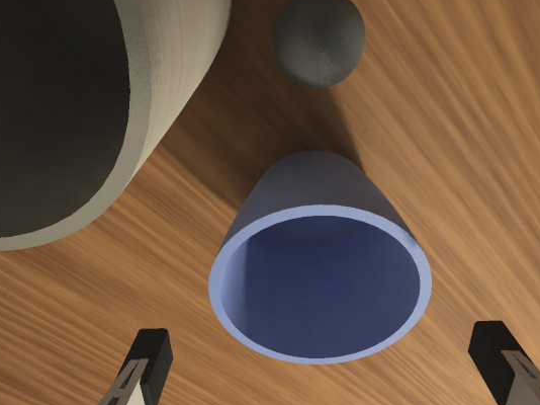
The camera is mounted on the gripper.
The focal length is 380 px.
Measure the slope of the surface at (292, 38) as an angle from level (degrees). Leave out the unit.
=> 36
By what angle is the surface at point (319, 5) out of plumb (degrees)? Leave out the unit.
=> 42
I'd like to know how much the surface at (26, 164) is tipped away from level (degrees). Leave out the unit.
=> 90
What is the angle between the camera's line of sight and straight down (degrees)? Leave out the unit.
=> 33
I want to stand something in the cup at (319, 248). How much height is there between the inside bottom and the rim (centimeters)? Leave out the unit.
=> 7
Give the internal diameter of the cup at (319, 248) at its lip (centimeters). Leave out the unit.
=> 8
